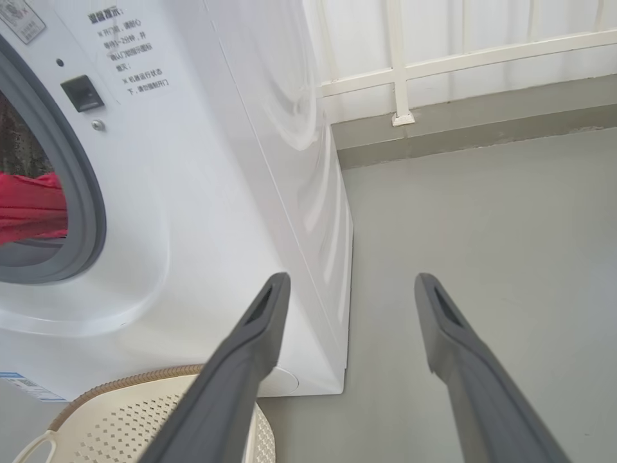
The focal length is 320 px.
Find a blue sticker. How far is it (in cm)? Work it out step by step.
Location: (18, 380)
Opposite edges: (0, 371), (58, 402)
Span in the image = sqrt((58 - 0)**2 + (402 - 371)**2) = 66 px
True span ~ 11.2 cm
Distance from the camera = focal length * true span / span in the image = 320 * 11.2 / 66 = 54.3 cm
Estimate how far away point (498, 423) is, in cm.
6.1
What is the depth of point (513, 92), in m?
1.13
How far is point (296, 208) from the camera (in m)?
0.36
